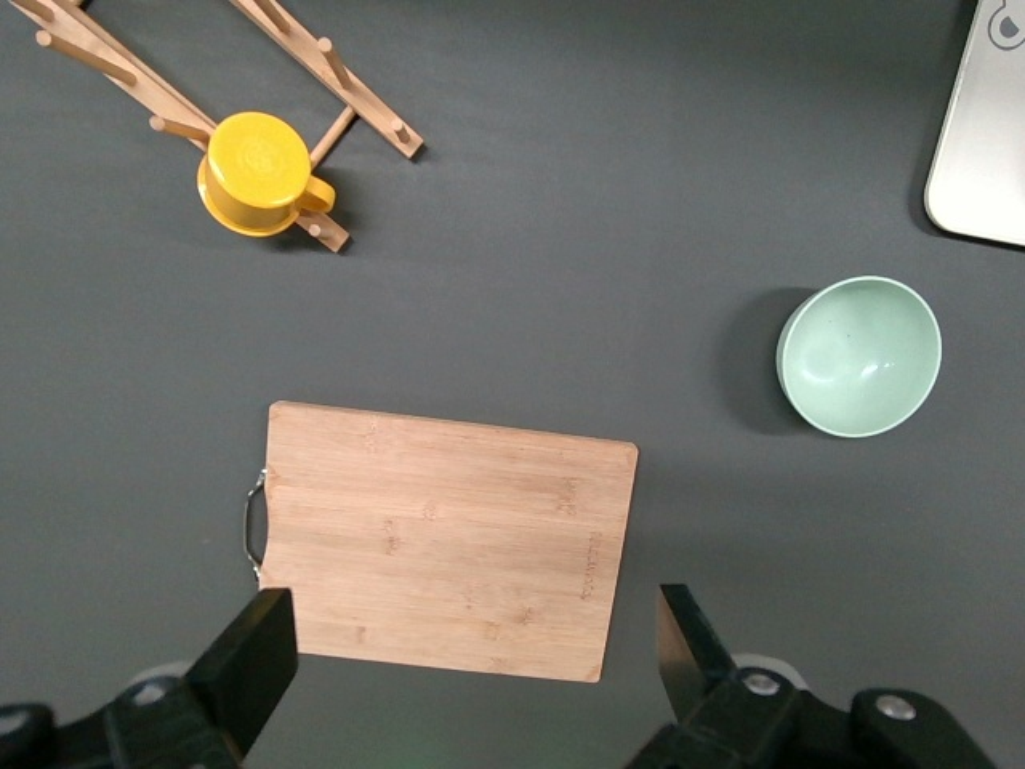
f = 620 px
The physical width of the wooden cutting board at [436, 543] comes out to 32.5cm.
